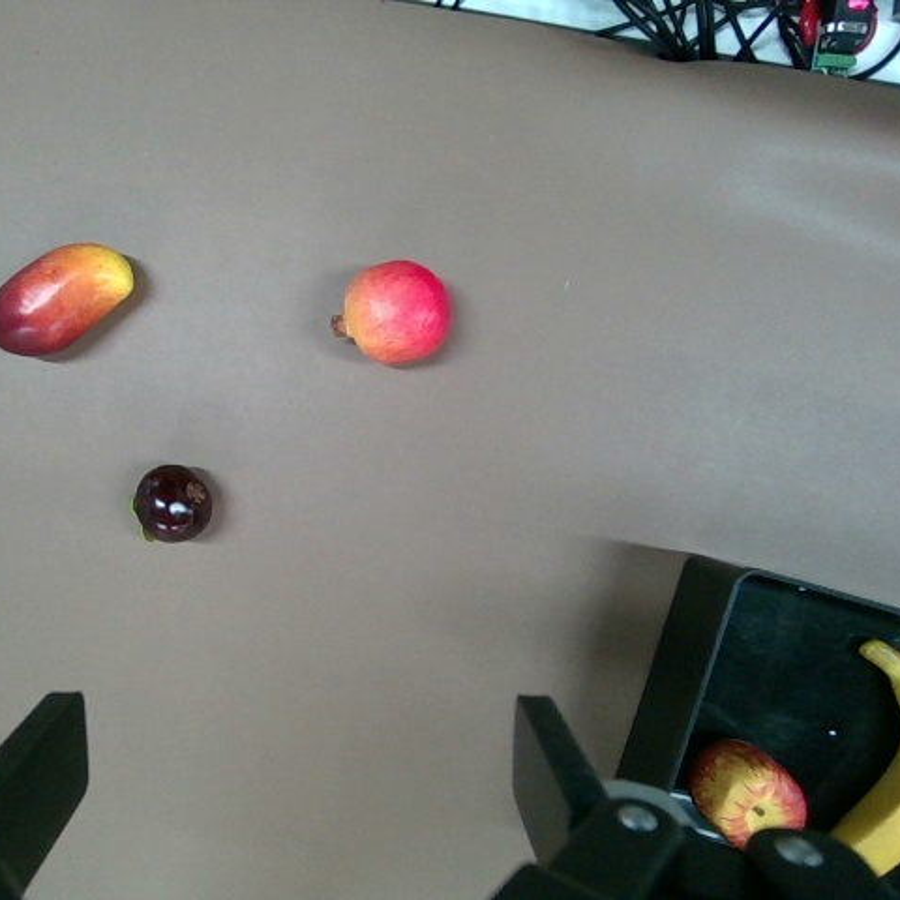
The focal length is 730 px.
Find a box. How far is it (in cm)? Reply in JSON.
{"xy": [758, 664], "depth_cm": 57.4}
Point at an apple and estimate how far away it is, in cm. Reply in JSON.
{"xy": [741, 788], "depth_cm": 51.6}
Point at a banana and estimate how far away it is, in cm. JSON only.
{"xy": [891, 824], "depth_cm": 53.7}
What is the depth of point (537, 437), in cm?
57.6
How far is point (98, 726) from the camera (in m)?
0.616
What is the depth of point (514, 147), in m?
0.564
